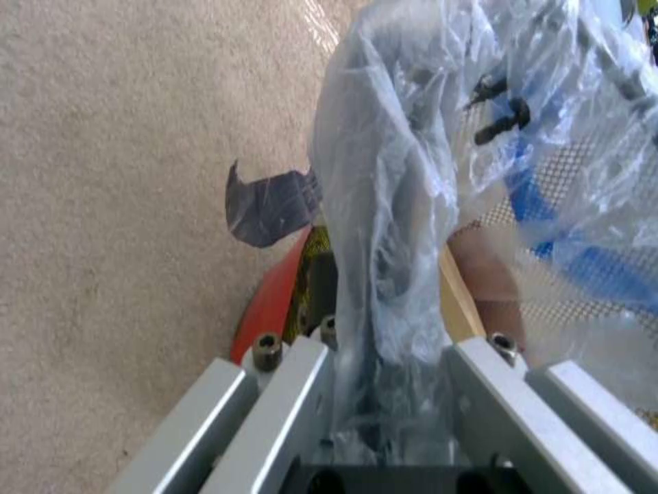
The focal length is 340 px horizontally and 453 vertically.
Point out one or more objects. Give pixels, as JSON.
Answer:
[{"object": "liner", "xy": [391, 206]}, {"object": "red wall", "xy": [270, 302]}]

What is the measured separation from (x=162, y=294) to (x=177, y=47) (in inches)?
6.79

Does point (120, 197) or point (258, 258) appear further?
point (258, 258)

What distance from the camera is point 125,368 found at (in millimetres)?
259

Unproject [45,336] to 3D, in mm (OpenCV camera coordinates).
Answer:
(-197, 48, 232)

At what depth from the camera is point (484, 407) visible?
2.99 inches

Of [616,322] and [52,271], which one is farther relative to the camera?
[52,271]

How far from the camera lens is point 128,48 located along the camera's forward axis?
0.933 feet

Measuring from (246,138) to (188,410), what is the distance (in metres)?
0.30

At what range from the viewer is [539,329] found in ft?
0.68

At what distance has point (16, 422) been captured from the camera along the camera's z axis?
21.7cm

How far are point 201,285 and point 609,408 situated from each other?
289 mm

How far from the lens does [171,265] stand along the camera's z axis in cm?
28.7

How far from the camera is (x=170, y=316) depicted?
0.28 m

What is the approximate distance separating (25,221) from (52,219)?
1.4cm

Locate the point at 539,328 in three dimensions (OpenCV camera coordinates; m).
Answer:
(0.130, 0.039, 0.206)

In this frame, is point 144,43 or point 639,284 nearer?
point 639,284

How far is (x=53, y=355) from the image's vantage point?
233mm
